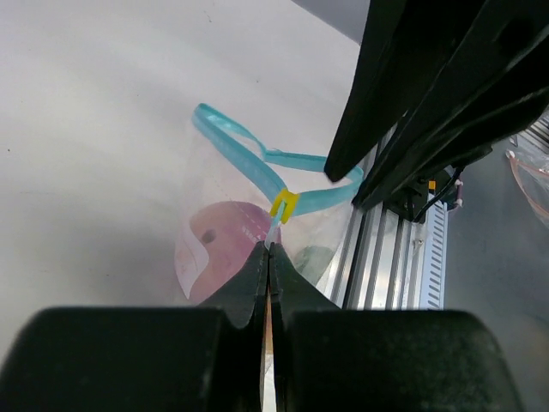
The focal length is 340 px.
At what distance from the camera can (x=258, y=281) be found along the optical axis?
9.8 centimetres

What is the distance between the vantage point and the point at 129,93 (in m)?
0.394

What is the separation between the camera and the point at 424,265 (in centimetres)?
46.2

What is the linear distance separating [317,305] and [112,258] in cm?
28.4

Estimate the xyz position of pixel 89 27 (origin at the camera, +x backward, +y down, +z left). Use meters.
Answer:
(-0.410, -0.225, 0.231)

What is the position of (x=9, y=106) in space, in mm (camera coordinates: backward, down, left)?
(-332, -103, 267)

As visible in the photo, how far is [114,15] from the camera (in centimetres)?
43.3

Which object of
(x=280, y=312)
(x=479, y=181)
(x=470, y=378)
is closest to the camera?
(x=470, y=378)

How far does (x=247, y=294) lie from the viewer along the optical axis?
0.087 meters

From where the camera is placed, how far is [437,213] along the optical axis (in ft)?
1.705

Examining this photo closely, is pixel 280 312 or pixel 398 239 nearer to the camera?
pixel 280 312

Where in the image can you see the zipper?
[230, 140]

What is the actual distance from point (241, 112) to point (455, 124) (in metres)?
0.363

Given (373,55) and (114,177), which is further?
(114,177)

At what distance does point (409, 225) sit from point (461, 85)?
16.27 inches

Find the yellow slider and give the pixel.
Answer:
(284,204)

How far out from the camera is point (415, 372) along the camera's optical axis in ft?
0.097

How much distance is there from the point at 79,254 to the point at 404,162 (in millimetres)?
293

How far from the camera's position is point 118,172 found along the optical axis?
0.349 metres
